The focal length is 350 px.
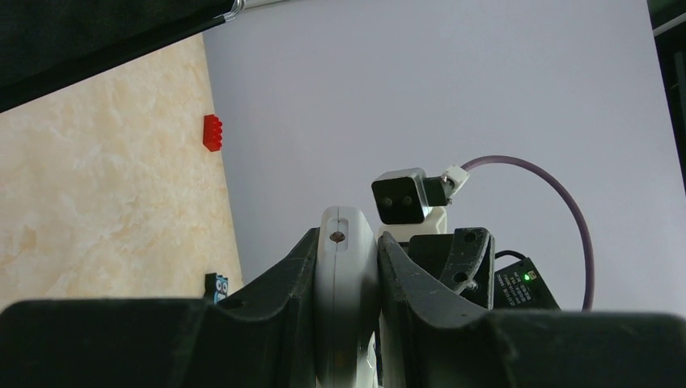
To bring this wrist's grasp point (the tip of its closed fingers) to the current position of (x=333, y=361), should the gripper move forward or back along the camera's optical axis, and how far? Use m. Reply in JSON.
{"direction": "back", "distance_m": 0.047}

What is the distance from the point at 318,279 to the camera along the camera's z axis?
4.04 inches

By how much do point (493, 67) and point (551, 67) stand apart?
12.0 centimetres

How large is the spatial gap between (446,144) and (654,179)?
1.432 feet

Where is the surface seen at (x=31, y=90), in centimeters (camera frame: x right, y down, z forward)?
(-20.2, -6.6, 22.0)

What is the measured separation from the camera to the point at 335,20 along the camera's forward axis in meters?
0.761

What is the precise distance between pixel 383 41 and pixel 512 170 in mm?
391

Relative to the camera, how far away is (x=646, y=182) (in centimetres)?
72.3

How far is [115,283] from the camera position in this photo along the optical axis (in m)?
0.378

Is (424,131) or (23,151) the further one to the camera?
(424,131)

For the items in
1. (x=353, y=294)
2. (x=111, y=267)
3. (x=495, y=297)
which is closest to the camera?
(x=353, y=294)

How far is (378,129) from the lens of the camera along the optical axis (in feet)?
2.485

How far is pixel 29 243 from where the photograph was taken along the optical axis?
0.293 m

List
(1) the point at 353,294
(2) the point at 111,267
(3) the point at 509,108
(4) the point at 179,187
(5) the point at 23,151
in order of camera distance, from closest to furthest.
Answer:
(1) the point at 353,294, (5) the point at 23,151, (2) the point at 111,267, (4) the point at 179,187, (3) the point at 509,108

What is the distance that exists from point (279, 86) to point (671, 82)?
2.265 meters

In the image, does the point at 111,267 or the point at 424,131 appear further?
the point at 424,131

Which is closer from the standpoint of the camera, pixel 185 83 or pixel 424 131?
pixel 185 83

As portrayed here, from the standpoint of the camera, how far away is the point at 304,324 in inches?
3.36

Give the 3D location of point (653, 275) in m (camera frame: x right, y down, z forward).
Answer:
(0.639, 0.171, 0.725)

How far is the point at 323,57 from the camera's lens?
76.4 centimetres

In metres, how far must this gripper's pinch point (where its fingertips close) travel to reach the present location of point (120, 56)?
0.207

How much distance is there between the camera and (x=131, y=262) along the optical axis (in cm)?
40.8

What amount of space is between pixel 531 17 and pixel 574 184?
367mm

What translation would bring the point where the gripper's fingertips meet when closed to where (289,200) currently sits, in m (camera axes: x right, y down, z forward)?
(-0.131, -0.004, 0.622)

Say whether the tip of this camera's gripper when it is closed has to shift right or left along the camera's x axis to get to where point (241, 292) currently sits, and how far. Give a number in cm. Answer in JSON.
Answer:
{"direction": "left", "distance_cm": 2.5}

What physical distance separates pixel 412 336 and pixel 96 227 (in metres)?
0.411

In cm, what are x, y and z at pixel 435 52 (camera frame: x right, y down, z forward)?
(18.7, -30.5, 74.9)
